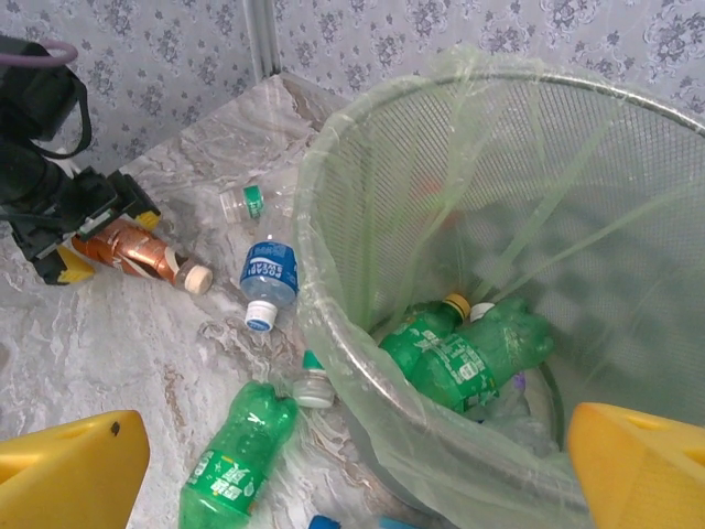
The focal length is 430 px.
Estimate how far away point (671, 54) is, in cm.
44.6
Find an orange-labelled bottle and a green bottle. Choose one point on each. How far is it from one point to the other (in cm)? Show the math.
Orange-labelled bottle: pixel (123, 247), depth: about 48.3 cm
Green bottle: pixel (218, 493), depth: about 33.0 cm
Difference in the image plane: about 25.0 cm
Depth difference = 48.3 - 33.0 = 15.3 cm
Total distance = sqrt(difference in the image plane^2 + depth difference^2) = sqrt(25.0^2 + 15.3^2) = 29.3 cm
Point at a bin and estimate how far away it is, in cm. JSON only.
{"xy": [492, 179], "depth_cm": 34.5}
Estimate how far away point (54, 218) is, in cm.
40.2
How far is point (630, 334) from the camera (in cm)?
32.5
